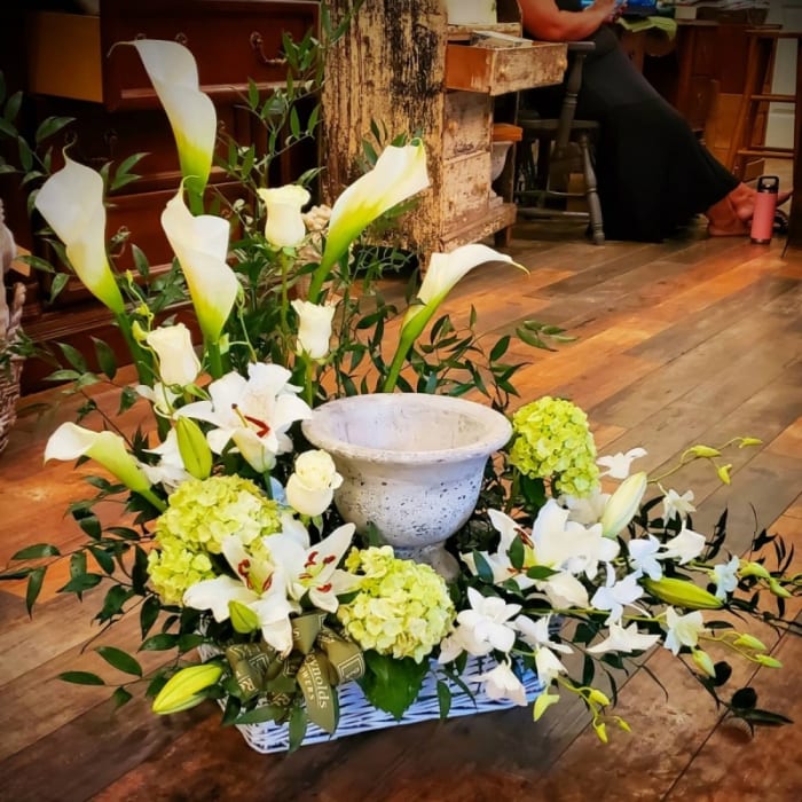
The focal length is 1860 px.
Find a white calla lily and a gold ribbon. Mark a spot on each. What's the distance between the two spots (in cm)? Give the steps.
White calla lily: pixel (371, 202), depth ≈ 200.2 cm
Gold ribbon: pixel (299, 669), depth ≈ 194.7 cm
Gap across the image ≈ 50.1 cm
Depth gap = 200.2 − 194.7 = 5.5 cm
Distance = √(gap across the image² + depth gap²) = √(50.1² + 5.5²) = 50.4 cm
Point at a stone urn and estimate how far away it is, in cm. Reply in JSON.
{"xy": [408, 466], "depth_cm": 198.0}
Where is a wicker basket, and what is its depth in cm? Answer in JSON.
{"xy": [380, 718], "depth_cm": 218.2}
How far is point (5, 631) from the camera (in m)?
2.440
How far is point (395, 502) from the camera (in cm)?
202.2
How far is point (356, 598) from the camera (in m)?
1.942
